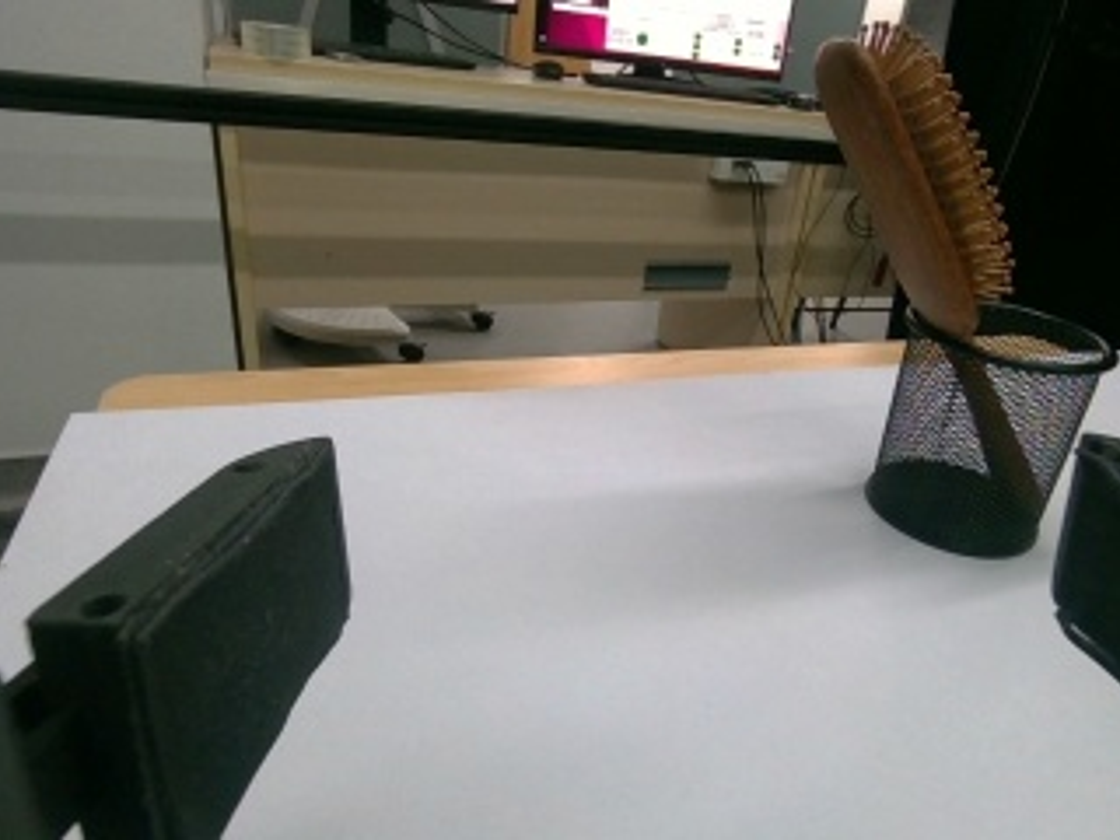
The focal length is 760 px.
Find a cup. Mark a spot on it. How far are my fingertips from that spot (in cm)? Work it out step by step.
Where the fingertips would meet: pixel (686, 463), depth ≈ 11.2 cm
Cup: pixel (995, 390), depth ≈ 31.2 cm
Forward = object depth - fingertip depth = 31.2 - 11.2 = 20.0 cm
Right of the fingertips ≈ 14.7 cm
Down from the fingertips ≈ -1.8 cm
Total distance = sqrt(forward^2 + right^2 + down^2) = sqrt(20.0^2 + 14.7^2 + (-1.8)^2) = 24.9 cm
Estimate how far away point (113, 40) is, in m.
1.097
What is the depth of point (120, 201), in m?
1.176
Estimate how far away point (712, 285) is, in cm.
169.1
